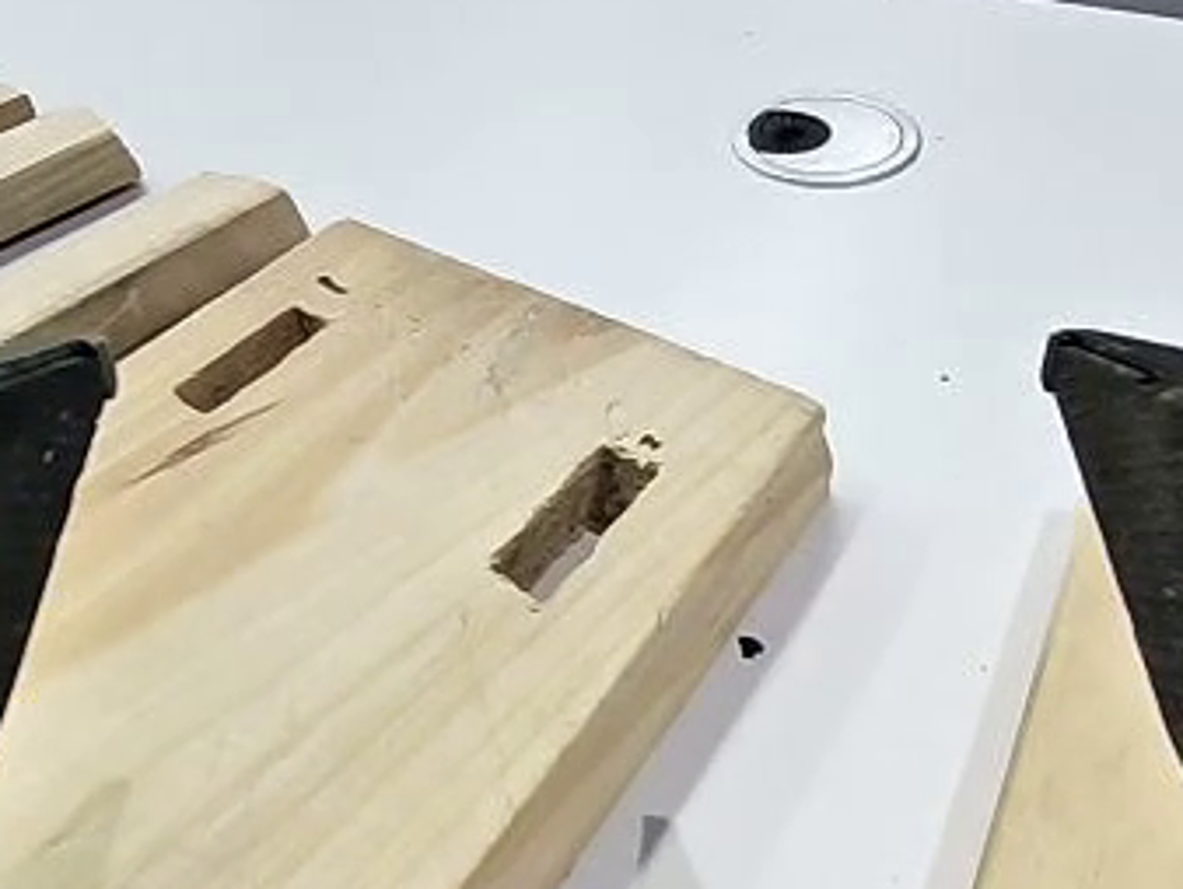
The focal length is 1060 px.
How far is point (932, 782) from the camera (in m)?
0.172
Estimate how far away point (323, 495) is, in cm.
19.9
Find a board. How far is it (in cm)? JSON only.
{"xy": [425, 533], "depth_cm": 18.9}
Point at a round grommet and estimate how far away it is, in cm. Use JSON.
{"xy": [820, 134], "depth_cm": 33.6}
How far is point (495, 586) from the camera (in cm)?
17.9
